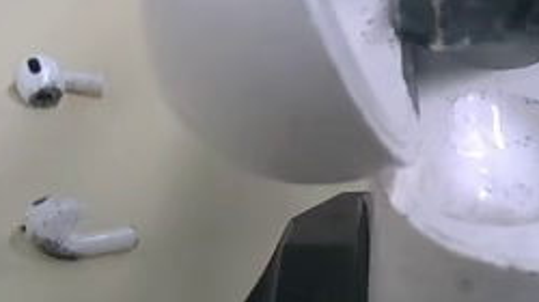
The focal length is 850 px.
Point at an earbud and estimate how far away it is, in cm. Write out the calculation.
Pixel: (50, 223)
Opposite edges: (27, 211), (113, 251)
Size in pixels = sqrt((113 - 27)^2 + (251 - 211)^2) = 95 px
True size ≈ 2.5 cm
Depth = focal length * true size / size in pixels = 850 * 2.5 / 95 = 22.4 cm
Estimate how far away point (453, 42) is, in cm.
6.8
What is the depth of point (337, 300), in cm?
6.9
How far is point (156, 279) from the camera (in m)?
0.23
